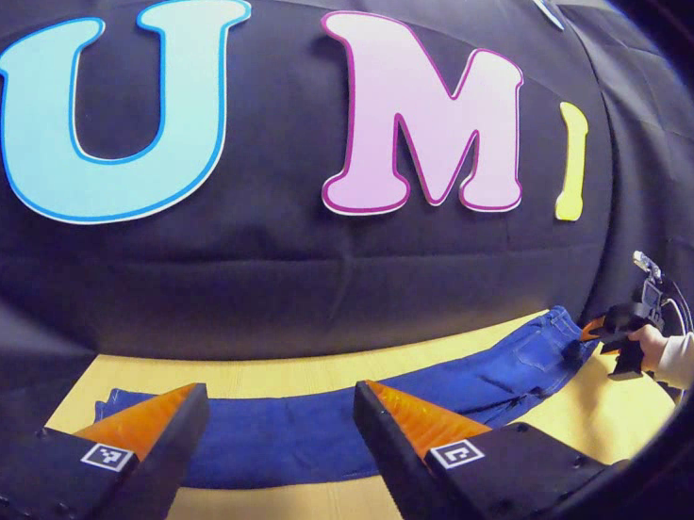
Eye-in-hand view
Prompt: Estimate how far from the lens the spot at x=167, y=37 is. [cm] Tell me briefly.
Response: From where the picture was taken, the spot at x=167, y=37 is about 19.2 cm away.

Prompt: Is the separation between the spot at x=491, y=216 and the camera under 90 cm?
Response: Yes

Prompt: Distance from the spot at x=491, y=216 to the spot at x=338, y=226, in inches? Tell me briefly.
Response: The 3D distance between the spot at x=338, y=226 and the spot at x=491, y=216 comes to 10.4 in.

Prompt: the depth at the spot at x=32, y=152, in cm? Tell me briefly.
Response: The spot at x=32, y=152 sits 17.3 cm from the camera.

